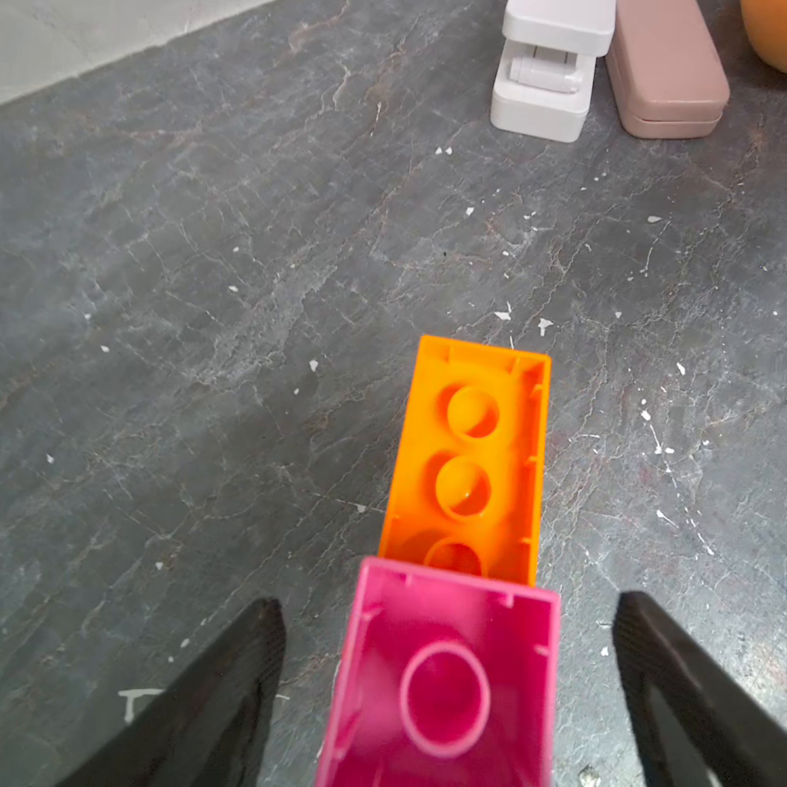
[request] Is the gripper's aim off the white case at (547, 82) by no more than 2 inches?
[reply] No.
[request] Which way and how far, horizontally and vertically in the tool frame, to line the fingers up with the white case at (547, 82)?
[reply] The sideways and vertical offset from the gripper's axis to the white case at (547, 82) is 6.6 centimeters right and 11.9 centimeters up.
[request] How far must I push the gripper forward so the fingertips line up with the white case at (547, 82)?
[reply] The axial distance from the jaws to the white case at (547, 82) is 28.5 centimeters.
